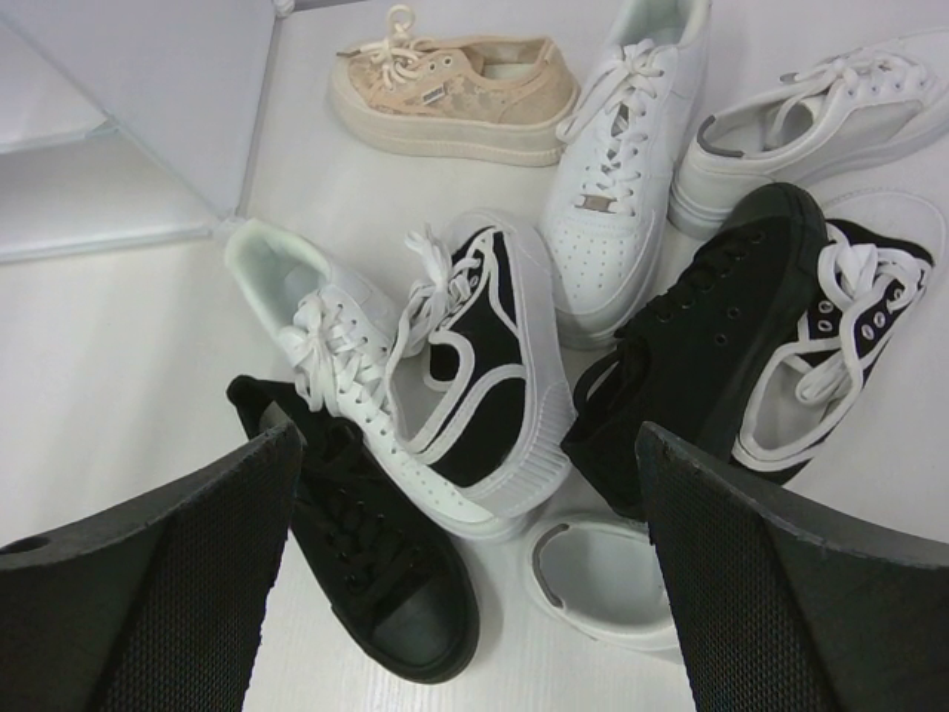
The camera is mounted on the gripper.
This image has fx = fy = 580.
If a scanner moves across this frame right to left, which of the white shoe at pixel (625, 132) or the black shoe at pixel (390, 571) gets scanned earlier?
the white shoe

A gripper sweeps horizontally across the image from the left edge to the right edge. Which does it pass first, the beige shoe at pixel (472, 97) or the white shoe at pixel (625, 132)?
the beige shoe

